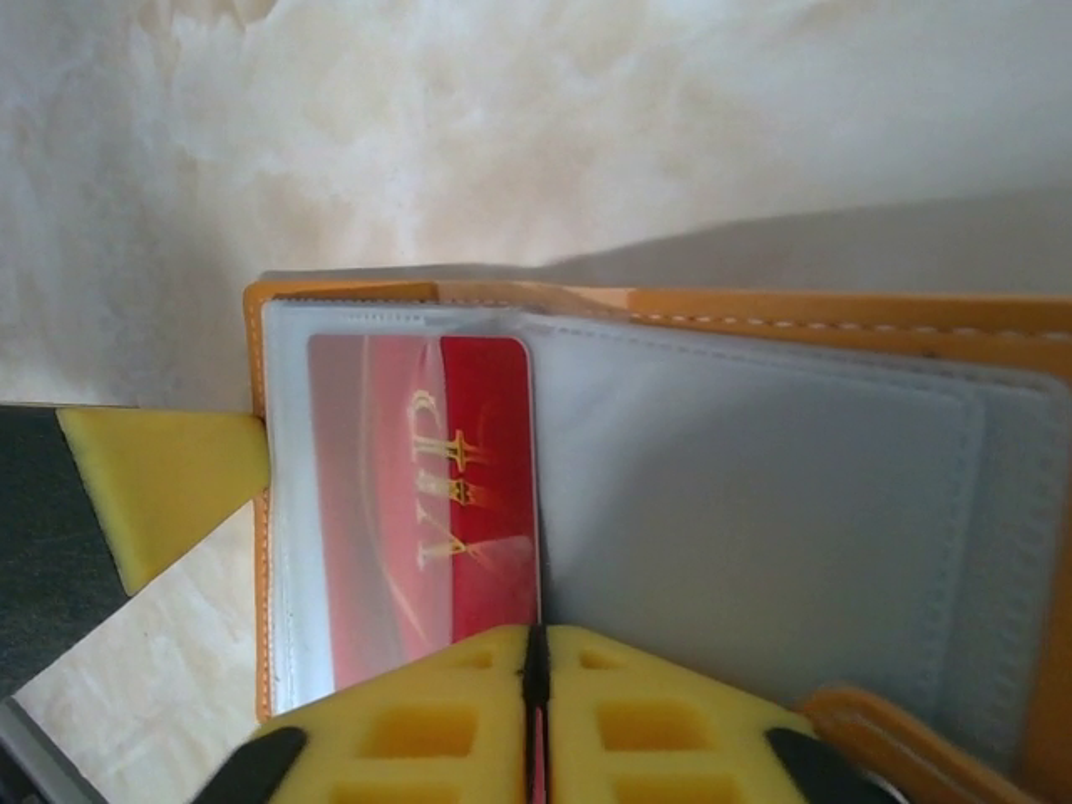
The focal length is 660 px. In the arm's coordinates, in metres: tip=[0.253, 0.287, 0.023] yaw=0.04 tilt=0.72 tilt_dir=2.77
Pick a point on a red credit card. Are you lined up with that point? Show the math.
Red credit card: pixel (422, 419)
Spot straight below the gripper: (592, 621)
Error right in the image ≈ -0.027 m
Error up in the image ≈ 0.030 m
Image right, in the arm's axes = (cos(yaw), sin(yaw)) = (cos(0.04), sin(0.04)) = (0.999, 0.040)
Image up, in the arm's axes = (-sin(yaw), cos(yaw)) = (-0.040, 0.999)
Move = error right × image right + error up × image up = -0.027 × (0.999, 0.040) + 0.030 × (-0.040, 0.999) = (-0.028, 0.029) m
Target = tip + move = (0.253, 0.287) + (-0.028, 0.029) = (0.225, 0.316) m
Length of the move = √((-0.028)² + 0.029²) = 0.040 m
Lined up (within 0.02 m)? 0.040 ≥ 0.02, so no
